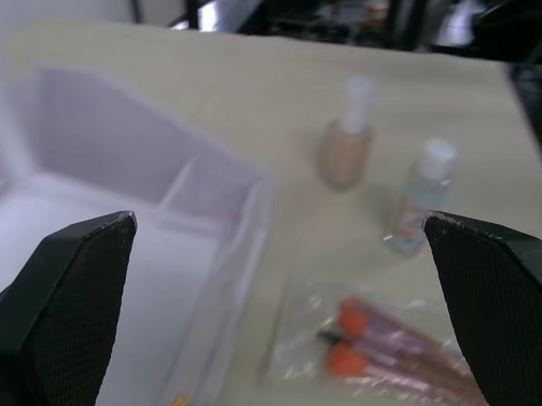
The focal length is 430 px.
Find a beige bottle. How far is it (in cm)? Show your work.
Pixel: (344, 153)
Edge pixels: (327, 127), (372, 138)
Size in the image = √((372 − 327)² + (138 − 127)²) = 46 px
Actual size ≈ 4.2 cm
Depth = focal length × actual size ÷ size in the image = 430 × 4.2 ÷ 46 = 39.3 cm
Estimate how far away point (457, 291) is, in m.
0.087
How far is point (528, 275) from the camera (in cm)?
6.7
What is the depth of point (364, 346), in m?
0.284
